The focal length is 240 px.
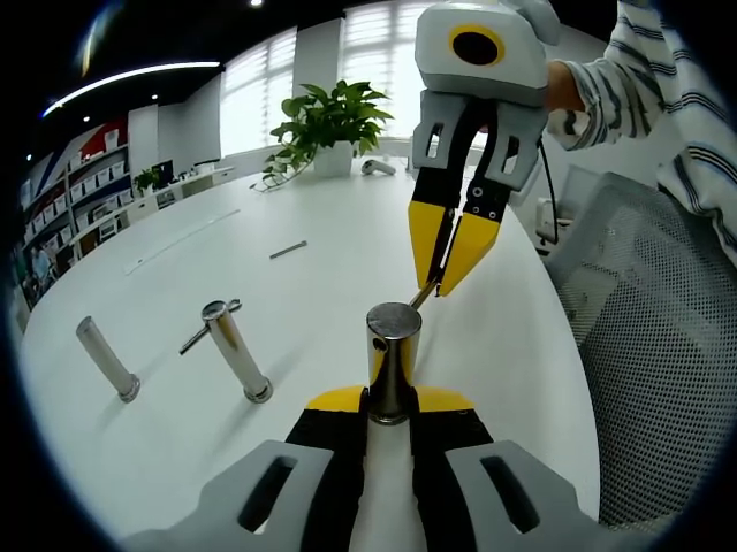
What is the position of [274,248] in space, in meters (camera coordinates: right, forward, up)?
(-0.135, 0.278, 0.039)

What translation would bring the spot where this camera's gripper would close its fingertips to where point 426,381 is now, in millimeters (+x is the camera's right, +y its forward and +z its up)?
(21, 17, 0)

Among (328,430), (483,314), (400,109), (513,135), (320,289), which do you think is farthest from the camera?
(400,109)

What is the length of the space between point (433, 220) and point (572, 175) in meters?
2.12

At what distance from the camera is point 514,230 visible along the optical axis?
14.37 inches

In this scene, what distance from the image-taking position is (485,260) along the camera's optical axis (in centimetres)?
26.4

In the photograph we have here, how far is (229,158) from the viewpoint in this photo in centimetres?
285.1

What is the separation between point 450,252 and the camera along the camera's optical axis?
119 millimetres

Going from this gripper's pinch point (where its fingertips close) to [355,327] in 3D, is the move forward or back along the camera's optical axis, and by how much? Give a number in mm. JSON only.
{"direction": "forward", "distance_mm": 55}

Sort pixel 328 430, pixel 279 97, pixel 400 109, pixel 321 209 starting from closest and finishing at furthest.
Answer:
pixel 328 430, pixel 321 209, pixel 400 109, pixel 279 97

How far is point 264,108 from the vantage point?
2384 millimetres

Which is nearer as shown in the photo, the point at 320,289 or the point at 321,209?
the point at 320,289

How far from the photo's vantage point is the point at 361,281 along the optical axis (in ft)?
0.73

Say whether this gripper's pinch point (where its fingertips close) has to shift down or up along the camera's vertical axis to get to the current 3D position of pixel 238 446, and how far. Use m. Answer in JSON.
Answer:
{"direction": "down", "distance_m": 0.027}

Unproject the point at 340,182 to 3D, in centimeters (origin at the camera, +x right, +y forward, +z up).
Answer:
(-13.0, 66.8, 28.9)

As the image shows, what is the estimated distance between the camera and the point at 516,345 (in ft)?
0.50

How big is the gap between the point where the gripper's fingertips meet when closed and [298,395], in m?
0.05

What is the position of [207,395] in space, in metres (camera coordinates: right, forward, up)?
(-0.109, 0.108, -0.071)

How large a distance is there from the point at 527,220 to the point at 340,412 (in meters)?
2.48

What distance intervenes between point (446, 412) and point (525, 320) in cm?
13.7

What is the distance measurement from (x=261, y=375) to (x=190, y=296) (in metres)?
0.15

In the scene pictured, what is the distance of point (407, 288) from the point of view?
0.21m

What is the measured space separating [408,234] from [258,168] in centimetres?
341.8

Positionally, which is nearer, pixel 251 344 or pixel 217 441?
pixel 217 441

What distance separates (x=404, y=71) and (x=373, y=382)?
8.740ft

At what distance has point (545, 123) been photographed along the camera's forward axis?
97 mm

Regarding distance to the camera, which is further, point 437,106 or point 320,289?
point 320,289
